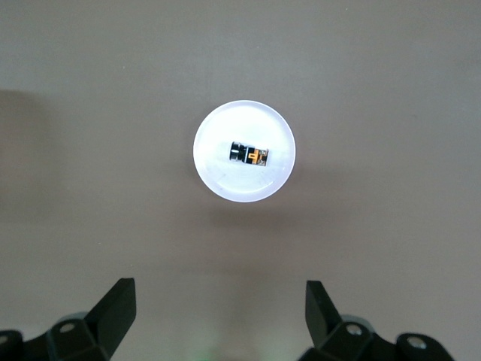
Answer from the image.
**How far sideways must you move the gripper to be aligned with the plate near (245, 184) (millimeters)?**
20 mm right.

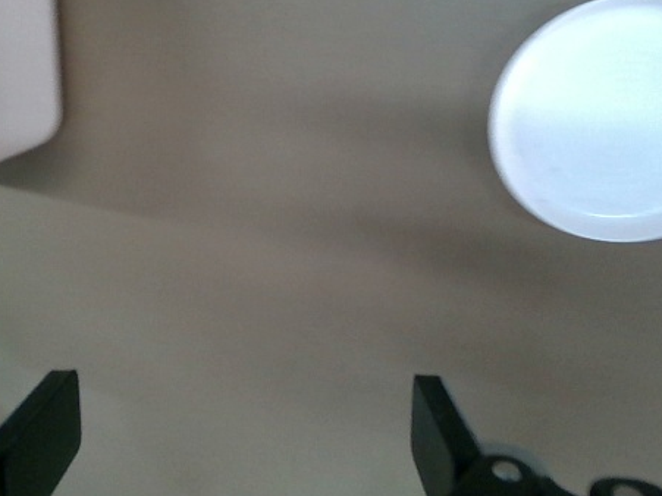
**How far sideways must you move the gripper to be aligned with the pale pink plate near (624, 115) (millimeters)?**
261 mm right.

